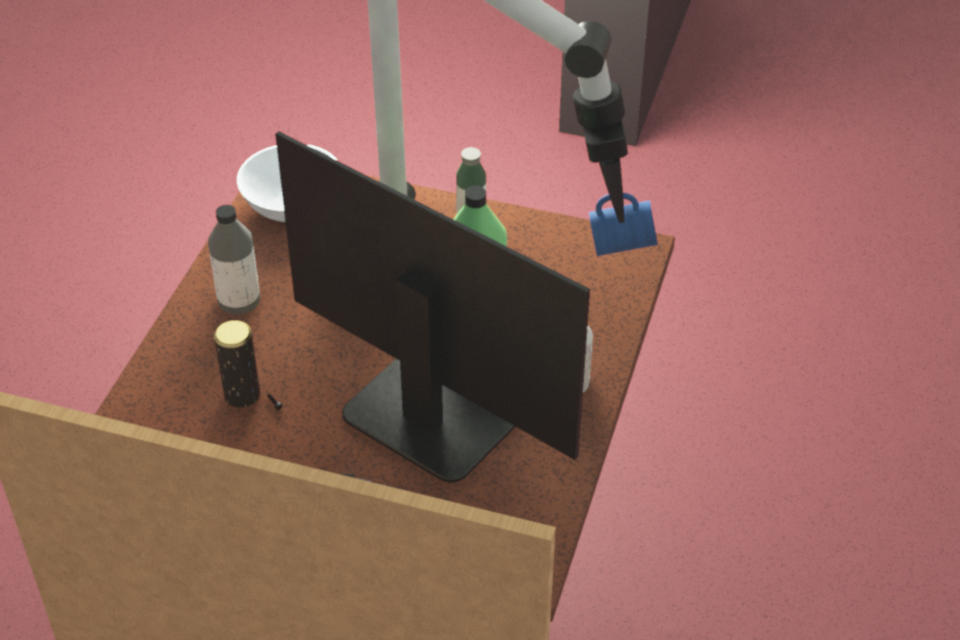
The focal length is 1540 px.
Q: Give me the range from the camera to the bottle at <233, 263>. Give it in meters.
A: 2.31m
Q: I want to know how far the point at <201, 236> is from the can at <237, 364>. Give it in meters.
A: 1.36m
Q: Give an estimate of the distance between the monitor at <434, 318> and the point at <167, 336>. Give it in meters.
A: 0.52m
Q: Please report the distance between the lens and the mug at <624, 232>. Give it in meters.
A: 2.29m
Q: How far into the scene is the can at <237, 364>, counting from the camera, in meters?
A: 2.18m
Q: Work out how far the mug at <624, 232> is from the bottle at <233, 263>. Give it in meters.
A: 0.59m
